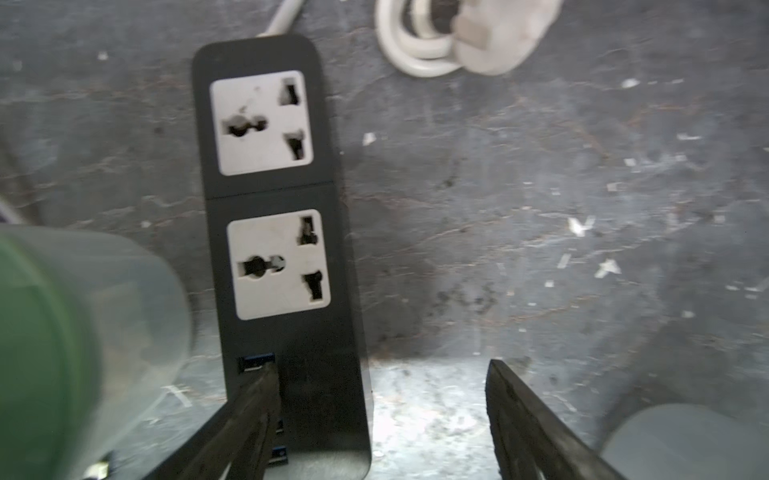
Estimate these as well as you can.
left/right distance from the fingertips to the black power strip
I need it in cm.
left: 2.5 centimetres

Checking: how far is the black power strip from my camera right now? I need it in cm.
~9.5 centimetres

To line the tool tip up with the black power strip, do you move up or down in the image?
up

